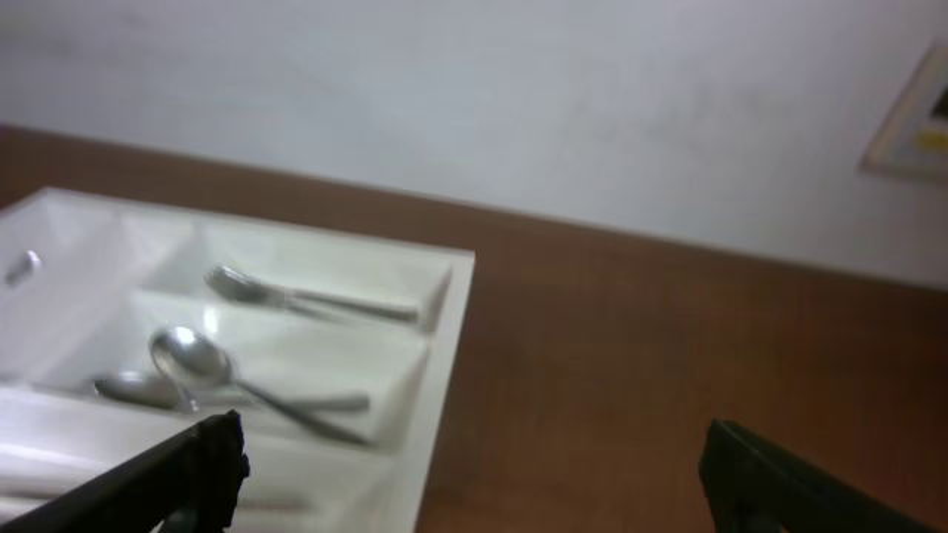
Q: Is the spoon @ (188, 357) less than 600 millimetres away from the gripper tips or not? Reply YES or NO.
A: YES
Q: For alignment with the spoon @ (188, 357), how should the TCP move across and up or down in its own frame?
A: left: 222 millimetres; down: 151 millimetres
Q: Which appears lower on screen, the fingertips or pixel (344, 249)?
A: the fingertips
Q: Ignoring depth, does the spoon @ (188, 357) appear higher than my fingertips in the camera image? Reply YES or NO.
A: YES
